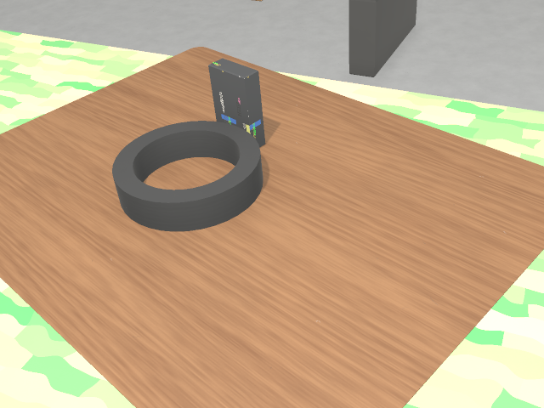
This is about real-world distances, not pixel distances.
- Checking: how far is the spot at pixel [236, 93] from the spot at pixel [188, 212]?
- 108mm
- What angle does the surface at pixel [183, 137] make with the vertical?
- 0 deg
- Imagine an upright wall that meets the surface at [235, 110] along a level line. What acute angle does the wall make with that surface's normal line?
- 90 deg
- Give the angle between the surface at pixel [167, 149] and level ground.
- 90 deg
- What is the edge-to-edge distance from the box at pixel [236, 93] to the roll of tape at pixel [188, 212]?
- 6mm
